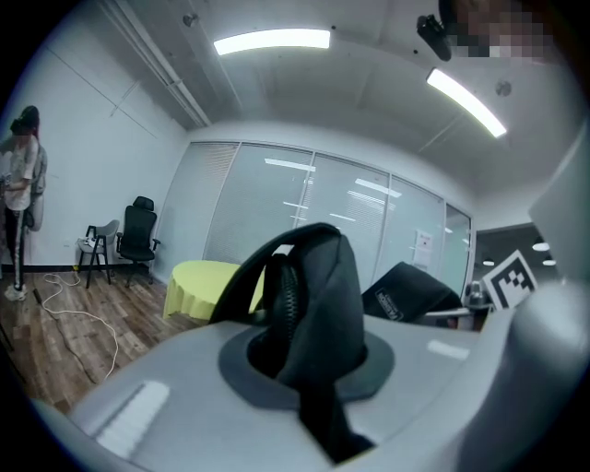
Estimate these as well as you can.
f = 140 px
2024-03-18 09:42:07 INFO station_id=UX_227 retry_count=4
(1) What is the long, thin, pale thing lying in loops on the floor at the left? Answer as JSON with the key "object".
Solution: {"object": "cable"}
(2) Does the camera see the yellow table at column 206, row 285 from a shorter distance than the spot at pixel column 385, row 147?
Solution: Yes.
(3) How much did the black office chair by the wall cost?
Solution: I can't tell the chair's price from a photo.
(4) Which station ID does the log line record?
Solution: UX_227
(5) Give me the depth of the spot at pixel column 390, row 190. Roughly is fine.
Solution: 1.7 metres.
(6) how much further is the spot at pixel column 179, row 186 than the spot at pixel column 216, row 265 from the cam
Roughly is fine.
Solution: 0.5 metres.
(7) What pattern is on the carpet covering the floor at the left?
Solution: It's a wood-look floor, not carpet.
